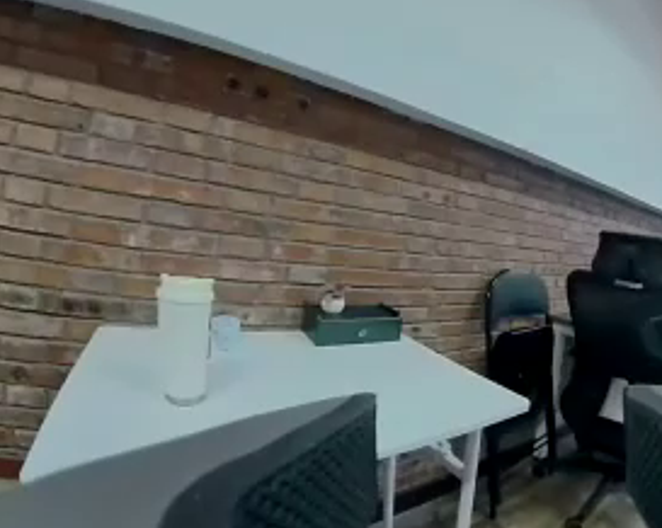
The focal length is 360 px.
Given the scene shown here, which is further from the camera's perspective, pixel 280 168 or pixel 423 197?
pixel 423 197

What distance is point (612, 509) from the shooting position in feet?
3.401

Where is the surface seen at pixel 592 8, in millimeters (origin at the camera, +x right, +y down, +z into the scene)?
(1120, -1243, 1161)

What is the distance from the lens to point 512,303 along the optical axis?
1.288m

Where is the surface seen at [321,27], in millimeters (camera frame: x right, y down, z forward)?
(-66, -577, 848)

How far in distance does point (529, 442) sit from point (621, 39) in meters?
2.135

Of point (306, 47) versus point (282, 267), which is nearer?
point (306, 47)

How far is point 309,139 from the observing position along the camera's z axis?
3.388 ft

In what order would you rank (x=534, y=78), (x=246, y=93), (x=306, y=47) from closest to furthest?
(x=306, y=47)
(x=246, y=93)
(x=534, y=78)

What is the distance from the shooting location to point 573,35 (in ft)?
3.735

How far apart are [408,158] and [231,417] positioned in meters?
0.882

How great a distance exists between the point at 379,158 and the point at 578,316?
871 mm

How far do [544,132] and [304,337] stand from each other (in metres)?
1.095

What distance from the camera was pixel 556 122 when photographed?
1.159 m

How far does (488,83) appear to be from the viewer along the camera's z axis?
103.2cm

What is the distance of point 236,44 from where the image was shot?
808 millimetres

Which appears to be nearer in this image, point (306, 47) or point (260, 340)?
point (306, 47)

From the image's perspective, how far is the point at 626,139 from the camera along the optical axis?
135.1cm

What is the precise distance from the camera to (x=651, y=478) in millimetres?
58

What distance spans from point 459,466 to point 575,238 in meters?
1.285

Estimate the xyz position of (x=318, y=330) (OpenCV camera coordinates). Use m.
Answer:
(-0.033, 0.165, 0.965)

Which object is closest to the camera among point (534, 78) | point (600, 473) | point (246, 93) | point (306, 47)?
point (306, 47)

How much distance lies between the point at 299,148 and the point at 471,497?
3.223 ft
